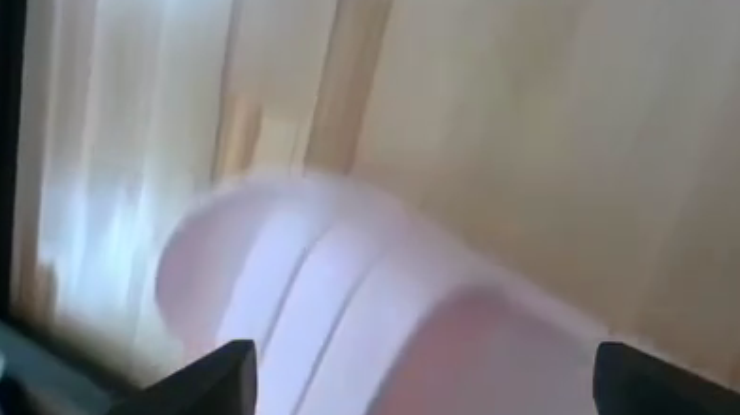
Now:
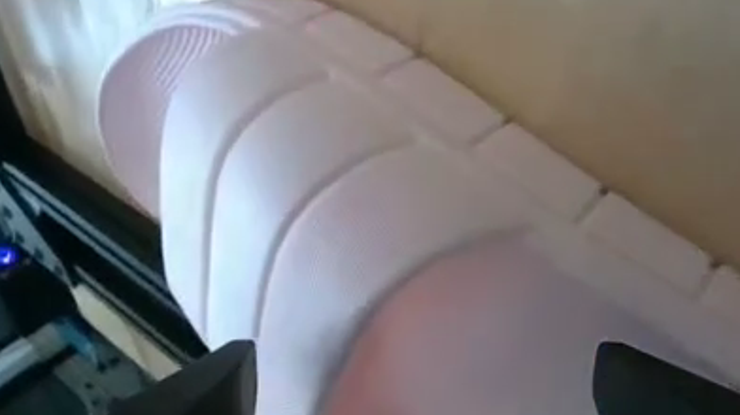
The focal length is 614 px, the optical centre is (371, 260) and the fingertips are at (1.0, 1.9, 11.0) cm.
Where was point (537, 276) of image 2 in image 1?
[512, 326]
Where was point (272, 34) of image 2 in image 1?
[340, 186]
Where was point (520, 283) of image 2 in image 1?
[501, 334]
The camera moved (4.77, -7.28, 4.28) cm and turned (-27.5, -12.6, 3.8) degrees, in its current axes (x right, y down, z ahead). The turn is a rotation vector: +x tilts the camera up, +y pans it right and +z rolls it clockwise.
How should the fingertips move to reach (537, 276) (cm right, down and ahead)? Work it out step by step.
Match in image 1: (512, 326)
Lens distortion: small
Without the rotation = (512, 326) rotated by (27.5, 12.6, -3.8) degrees = (678, -6)
Disparity in y = -6 - 276 = -282 px
Pixels from centre = -6 - 260 = -266 px
Depth = (focal length · move down - pixels from centre · move ahead) / disparity = (614 · (-7.28) - (-266) · 4.28) / (-282) = (-4469.92 - (-1138.48)) / (-282) = -3331.44 / (-282) = 11.8 cm
Right of the camera = (x - centre x) · depth / focal length = (537 - 371) · 11.8 / 614 = 3.2 cm
Down from the camera = (y - centre y) · depth / focal length = (276 - 260) · 11.8 / 614 = 0.3 cm
From the fingertips = (right, down, depth) - fingertips = (3.2, 0.3, 11.8) - (1.0, 1.9, 11.0) = (2.2, -1.6, 0.8) cm
Between the fingers? maybe
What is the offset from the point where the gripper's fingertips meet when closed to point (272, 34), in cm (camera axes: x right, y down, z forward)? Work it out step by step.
Match in image 1: (340, 186)
Lens distortion: small
Without the rotation = (340, 186) rotated by (27.5, 12.6, -3.8) degrees = (469, -167)
Disparity in y = -167 - 34 = -201 px
Pixels from centre = -167 - 260 = -427 px
Depth = (focal length · move down - pixels from centre · move ahead) / disparity = (614 · (-7.28) - (-427) · 4.28) / (-201) = (-4469.92 - (-1827.56)) / (-201) = -2642.36 / (-201) = 13.1 cm
Right of the camera = (x - centre x) · depth / focal length = (272 - 371) · 13.1 / 614 = -2.1 cm
Down from the camera = (y - centre y) · depth / focal length = (34 - 260) · 13.1 / 614 = -4.8 cm
From the fingertips = (right, down, depth) - fingertips = (-2.1, -4.8, 13.1) - (1.0, 1.9, 11.0) = (-3.1, -6.7, 2.1) cm
Between the fingers? no
